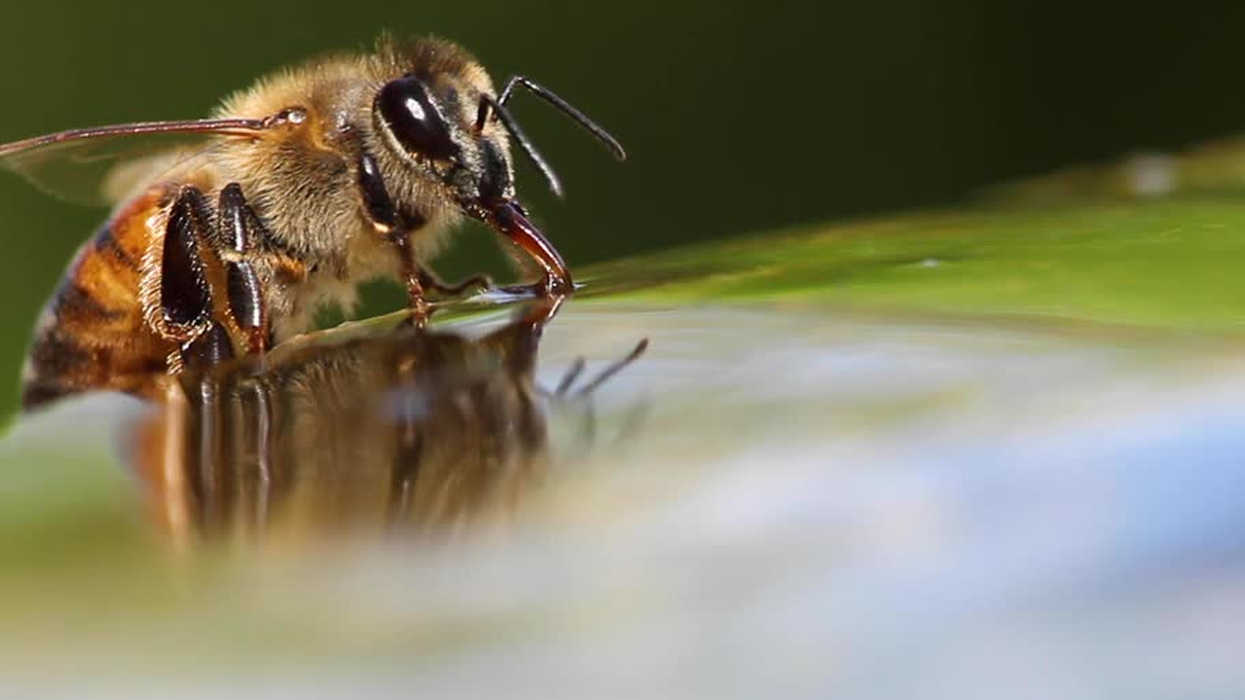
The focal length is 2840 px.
- the bee at (274,211)/point (525,613) farther from lens: bee at (274,211)
- point (656,625) distance from viewpoint (inches): 1
- point (127,625) range from camera (inches): 1
- point (190,613) camera depth (inches): 1
